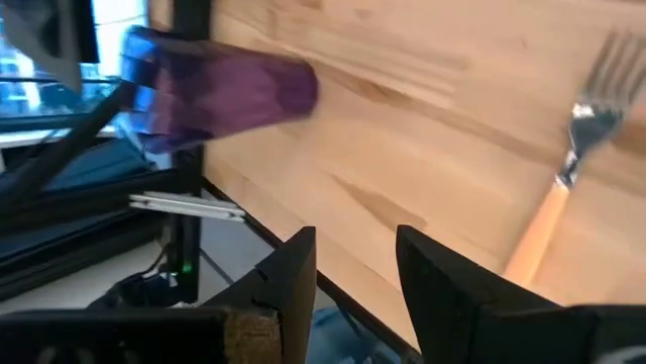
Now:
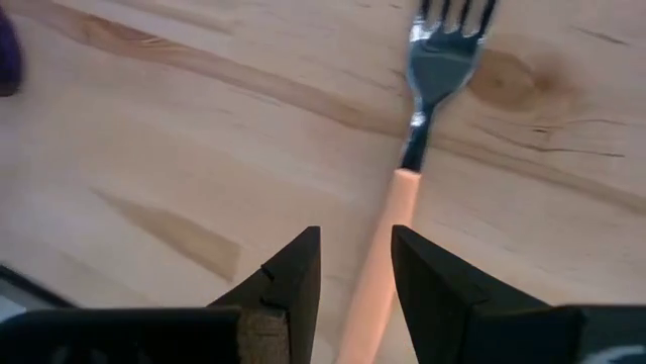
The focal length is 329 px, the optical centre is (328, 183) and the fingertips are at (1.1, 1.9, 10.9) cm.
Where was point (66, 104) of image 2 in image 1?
[336, 126]
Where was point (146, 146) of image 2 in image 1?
[380, 155]
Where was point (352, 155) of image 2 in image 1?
[521, 174]
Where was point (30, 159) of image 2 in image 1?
[301, 154]
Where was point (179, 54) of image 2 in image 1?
[418, 106]
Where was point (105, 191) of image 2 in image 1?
[341, 178]
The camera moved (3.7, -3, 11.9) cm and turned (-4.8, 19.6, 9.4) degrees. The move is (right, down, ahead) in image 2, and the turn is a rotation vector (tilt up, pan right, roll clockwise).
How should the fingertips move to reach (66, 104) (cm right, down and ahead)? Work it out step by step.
Match in image 1: (336, 126)
Lens distortion: small
Without the rotation = (336, 126) rotated by (4.8, -19.6, -9.4) degrees = (206, 102)
Shift in x = 206 − 66 = 140 px
Pixels from centre = 206 − 328 = -122 px
Depth = (focal length × move right − pixels from centre × move ahead) ÷ shift = (329 × 3.7 − (-122) × 11.9) ÷ 140 = (1217.3 − (-1451.8)) ÷ 140 = 2669.1 ÷ 140 = 19.1 cm
Right of the camera ≈ -15.5 cm
Down from the camera ≈ -4.6 cm
Offset = (right, down, depth) − fingertips = (-15.5, -4.6, 19.1) − (1.1, 1.9, 10.9) = (-16.6, -6.5, 8.2) cm
If I closed now, would that point be between the fingertips? no
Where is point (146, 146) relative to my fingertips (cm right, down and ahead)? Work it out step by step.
Match in image 1: (380, 155)
Lens distortion: small
Without the rotation = (380, 155) rotated by (4.8, -19.6, -9.4) degrees = (259, 128)
Shift in x = 259 − 146 = 113 px
Pixels from centre = 259 − 328 = -69 px
Depth = (focal length × move right − pixels from centre × move ahead) ÷ shift = (329 × 3.7 − (-69) × 11.9) ÷ 113 = (1217.3 − (-821.1)) ÷ 113 = 2038.4 ÷ 113 = 18.0 cm
Right of the camera = (x − centre x) × depth ÷ focal length = (146 − 328) × 18.0 ÷ 329 = -10.0 cm
Down from the camera = (y − centre y) × depth ÷ focal length = (146 − 183) × 18.0 ÷ 329 = -2.0 cm
Offset = (right, down, depth) − fingertips = (-10.0, -2.0, 18.0) − (1.1, 1.9, 10.9) = (-11.1, -3.9, 7.1) cm
If I closed now, would that point be between the fingertips? no
